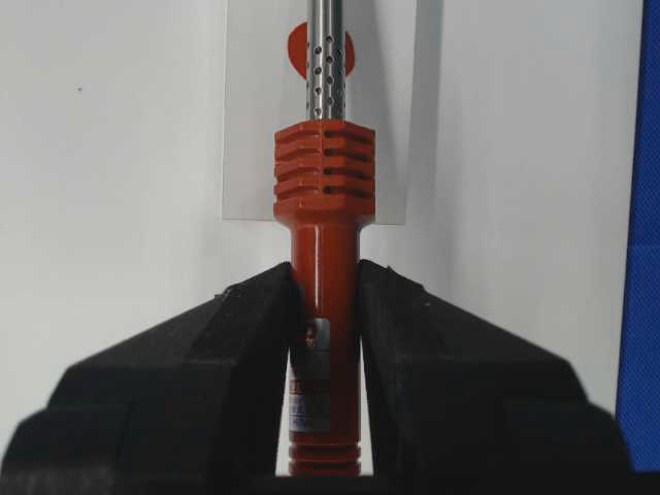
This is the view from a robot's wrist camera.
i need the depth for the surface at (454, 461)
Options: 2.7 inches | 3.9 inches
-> 2.7 inches
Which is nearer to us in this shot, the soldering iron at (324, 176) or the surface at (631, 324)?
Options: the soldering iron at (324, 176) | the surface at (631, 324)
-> the soldering iron at (324, 176)
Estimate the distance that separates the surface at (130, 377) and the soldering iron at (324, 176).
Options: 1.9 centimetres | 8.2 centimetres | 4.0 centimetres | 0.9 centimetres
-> 8.2 centimetres
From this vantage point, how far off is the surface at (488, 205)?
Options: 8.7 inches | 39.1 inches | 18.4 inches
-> 8.7 inches
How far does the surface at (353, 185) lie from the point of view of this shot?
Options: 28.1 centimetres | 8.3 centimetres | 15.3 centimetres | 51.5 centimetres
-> 15.3 centimetres
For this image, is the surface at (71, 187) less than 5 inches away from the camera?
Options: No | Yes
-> No
